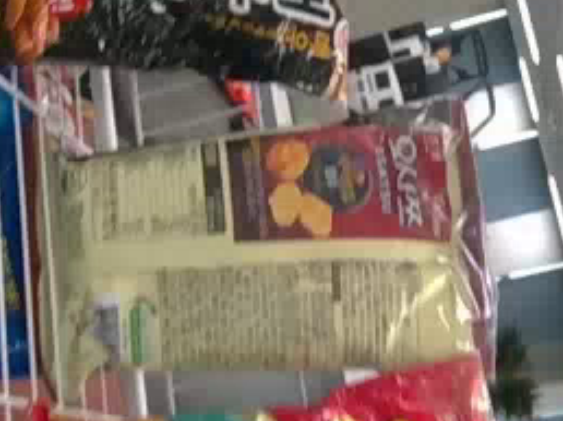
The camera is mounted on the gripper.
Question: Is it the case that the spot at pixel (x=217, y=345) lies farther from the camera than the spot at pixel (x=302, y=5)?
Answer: no

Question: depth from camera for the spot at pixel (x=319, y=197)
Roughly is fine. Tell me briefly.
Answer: Looks like 430 millimeters.

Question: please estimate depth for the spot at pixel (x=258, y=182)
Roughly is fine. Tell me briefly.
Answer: Approximately 429 millimeters.

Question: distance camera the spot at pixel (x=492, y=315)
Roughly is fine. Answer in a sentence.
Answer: The spot at pixel (x=492, y=315) sits about 449 millimeters away.

